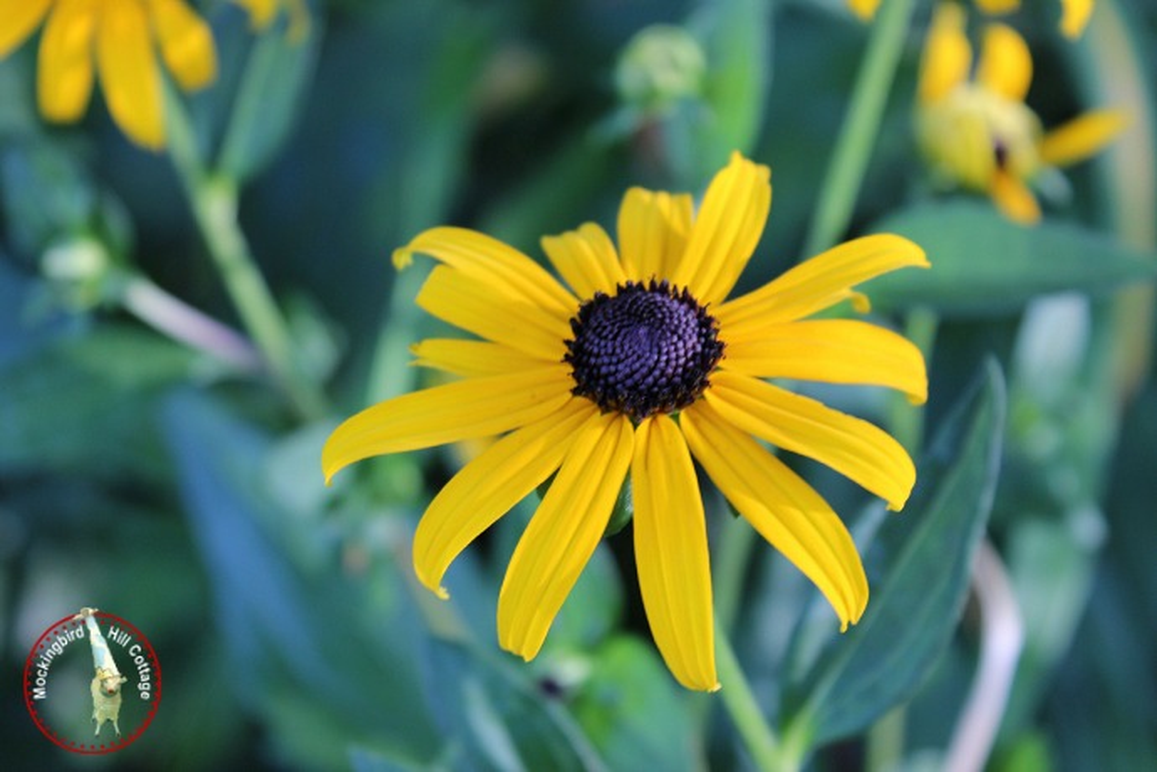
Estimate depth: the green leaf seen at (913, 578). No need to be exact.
From where the picture was taken, the green leaf seen at (913, 578) is about 0.21 m away.
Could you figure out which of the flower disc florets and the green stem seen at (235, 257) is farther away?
Of the flower disc florets and the green stem seen at (235, 257), the one farther from the camera is the green stem.
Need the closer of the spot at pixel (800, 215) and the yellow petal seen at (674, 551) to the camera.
Depth-wise, of the spot at pixel (800, 215) and the yellow petal seen at (674, 551), the nearer is the yellow petal seen at (674, 551).
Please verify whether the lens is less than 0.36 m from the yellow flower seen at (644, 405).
Yes
